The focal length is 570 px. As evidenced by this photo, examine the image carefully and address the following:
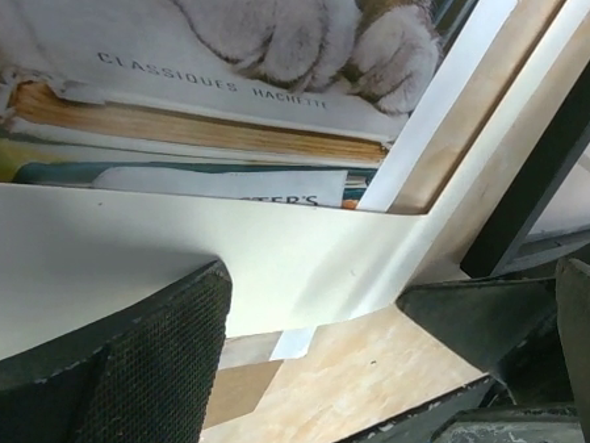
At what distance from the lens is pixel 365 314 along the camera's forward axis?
0.786 ft

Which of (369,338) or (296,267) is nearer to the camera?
(296,267)

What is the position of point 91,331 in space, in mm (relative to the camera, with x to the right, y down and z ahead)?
(-34, 19, 104)

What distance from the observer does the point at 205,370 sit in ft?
0.448

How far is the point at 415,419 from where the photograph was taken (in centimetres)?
40.4

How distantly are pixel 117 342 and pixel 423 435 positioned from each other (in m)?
0.407

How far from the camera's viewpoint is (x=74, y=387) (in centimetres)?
8.3

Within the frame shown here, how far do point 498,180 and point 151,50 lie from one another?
17.5 centimetres

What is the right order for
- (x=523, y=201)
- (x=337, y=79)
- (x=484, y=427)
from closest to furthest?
(x=337, y=79), (x=484, y=427), (x=523, y=201)

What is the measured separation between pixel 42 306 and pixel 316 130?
0.072m

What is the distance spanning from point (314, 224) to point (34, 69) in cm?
9.0

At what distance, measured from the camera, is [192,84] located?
0.113 m

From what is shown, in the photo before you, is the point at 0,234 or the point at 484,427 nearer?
the point at 0,234

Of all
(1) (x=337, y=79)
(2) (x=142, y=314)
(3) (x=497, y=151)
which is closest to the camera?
(2) (x=142, y=314)

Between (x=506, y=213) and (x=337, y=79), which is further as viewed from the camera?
(x=506, y=213)

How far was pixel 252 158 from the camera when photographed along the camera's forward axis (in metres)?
0.136

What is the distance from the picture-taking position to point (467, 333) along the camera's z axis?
257 mm

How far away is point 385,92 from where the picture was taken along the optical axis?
14.9 centimetres

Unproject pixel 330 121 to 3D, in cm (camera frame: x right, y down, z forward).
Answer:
(0.9, -2.5, 14.4)

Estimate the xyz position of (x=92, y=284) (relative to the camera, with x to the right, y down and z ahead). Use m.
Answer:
(-0.043, 0.014, 0.133)

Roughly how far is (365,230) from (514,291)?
0.099 metres

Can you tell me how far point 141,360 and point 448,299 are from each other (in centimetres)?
17.3

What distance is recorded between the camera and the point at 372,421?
343mm
